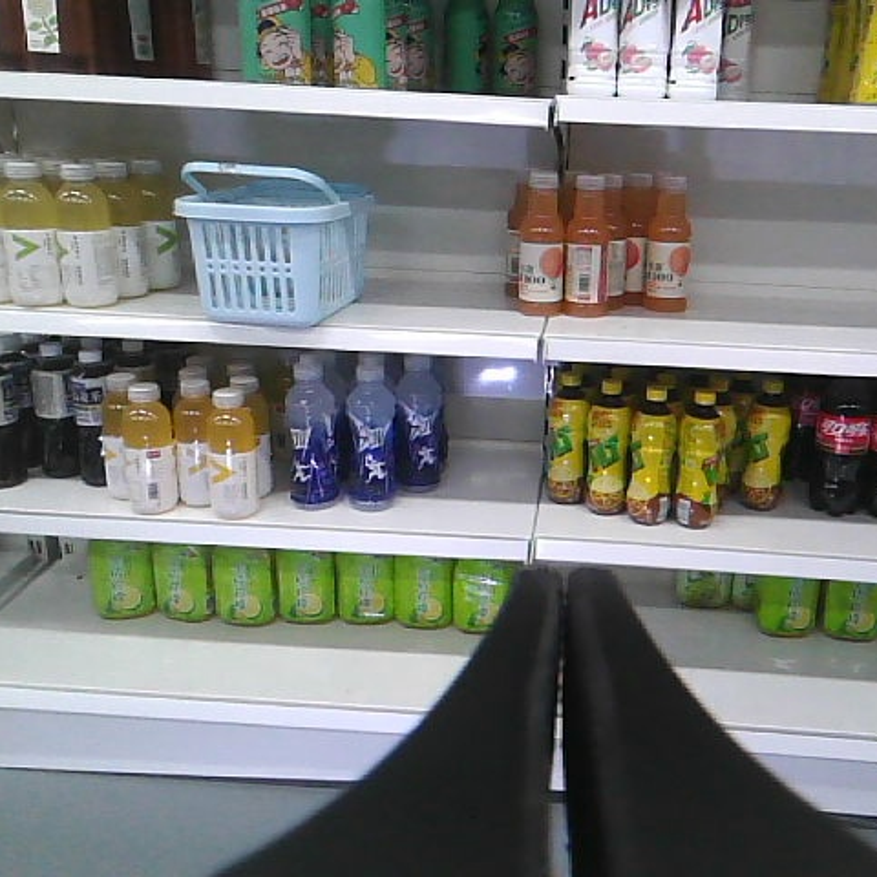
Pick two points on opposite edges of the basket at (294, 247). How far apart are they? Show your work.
True size: about 23.5 cm
Edge pixels: (190, 241), (361, 251)
Size in pixels = sqrt((361 - 190)^2 + (251 - 241)^2) = 171 px
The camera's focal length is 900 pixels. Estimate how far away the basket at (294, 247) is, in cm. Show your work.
Distance from the camera = focal length * true size / size in pixels = 900 * 23.5 / 171 = 123.7 cm
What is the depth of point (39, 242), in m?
1.182
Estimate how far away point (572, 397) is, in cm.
134.5
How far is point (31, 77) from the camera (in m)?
1.091
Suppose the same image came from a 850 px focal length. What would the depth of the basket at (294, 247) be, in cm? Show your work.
Distance from the camera = focal length * true size / size in pixels = 850 * 23.5 / 171 = 116.8 cm
